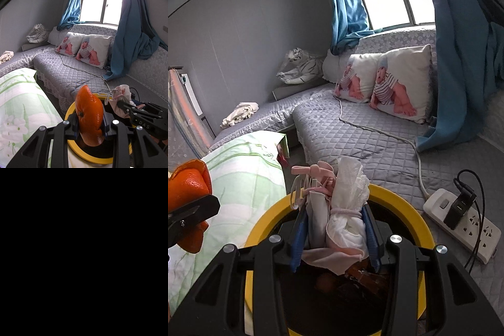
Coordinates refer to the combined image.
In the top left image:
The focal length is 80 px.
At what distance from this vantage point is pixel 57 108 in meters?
0.676

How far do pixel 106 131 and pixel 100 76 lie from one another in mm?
613

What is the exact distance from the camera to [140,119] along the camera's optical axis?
0.308ft

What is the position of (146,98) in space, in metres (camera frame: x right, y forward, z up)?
(0.508, 0.497, -0.115)

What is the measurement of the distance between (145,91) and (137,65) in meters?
0.272

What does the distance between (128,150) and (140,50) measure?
83.7 centimetres

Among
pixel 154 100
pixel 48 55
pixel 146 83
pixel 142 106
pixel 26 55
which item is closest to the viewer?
pixel 142 106

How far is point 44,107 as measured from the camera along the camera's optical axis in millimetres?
272

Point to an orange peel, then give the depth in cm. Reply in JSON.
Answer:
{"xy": [89, 116], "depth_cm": 7.6}

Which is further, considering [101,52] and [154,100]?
[101,52]

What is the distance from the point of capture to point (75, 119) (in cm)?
8.5

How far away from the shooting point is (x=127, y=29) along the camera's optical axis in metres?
0.625

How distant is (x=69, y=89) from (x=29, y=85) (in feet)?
0.858

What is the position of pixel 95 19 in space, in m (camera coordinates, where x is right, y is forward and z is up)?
(0.208, 1.254, 1.365)

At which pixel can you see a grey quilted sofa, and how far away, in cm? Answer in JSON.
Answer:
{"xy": [67, 72], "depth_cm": 65.6}

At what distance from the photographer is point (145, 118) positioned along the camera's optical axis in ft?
0.306

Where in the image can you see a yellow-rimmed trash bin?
[69, 112]

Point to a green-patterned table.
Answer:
(19, 101)

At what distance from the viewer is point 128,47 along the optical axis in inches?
25.58

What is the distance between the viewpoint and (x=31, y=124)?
17.3 cm

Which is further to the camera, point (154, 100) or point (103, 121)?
point (154, 100)
